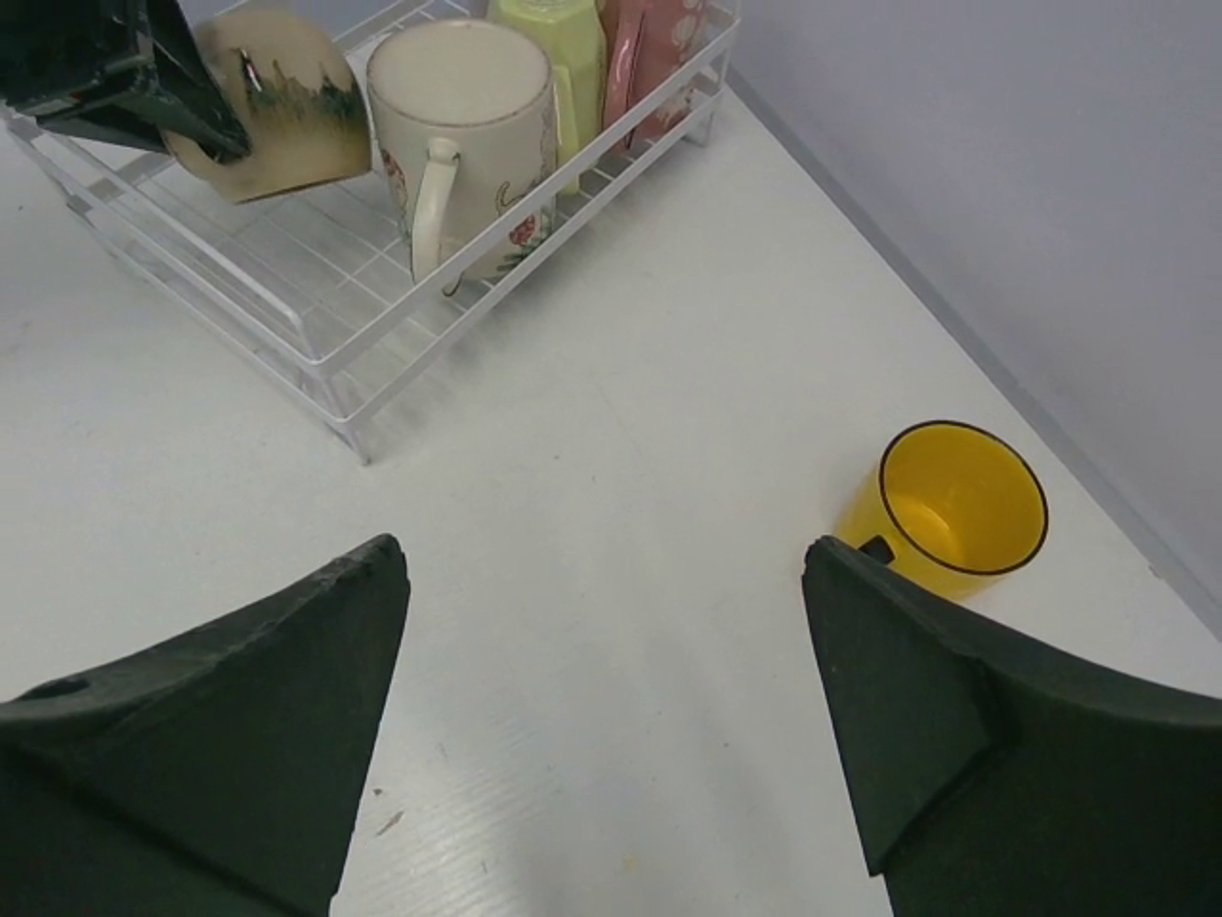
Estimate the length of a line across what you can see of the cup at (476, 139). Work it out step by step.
Real size ≈ 9.8 cm
Endpoints: (382, 161), (553, 123)
Size in the image = √((553 − 382)² + (161 − 123)²) = 175 px
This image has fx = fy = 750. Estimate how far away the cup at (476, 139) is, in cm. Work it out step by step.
Distance = focal length × real size ÷ size in the image = 750 × 9.8 ÷ 175 = 42.0 cm
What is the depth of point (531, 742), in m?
0.39
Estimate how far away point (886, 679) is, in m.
0.11
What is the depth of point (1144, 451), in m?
0.48
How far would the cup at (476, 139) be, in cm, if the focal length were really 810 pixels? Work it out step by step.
Distance = focal length × real size ÷ size in the image = 810 × 9.8 ÷ 175 = 45.4 cm
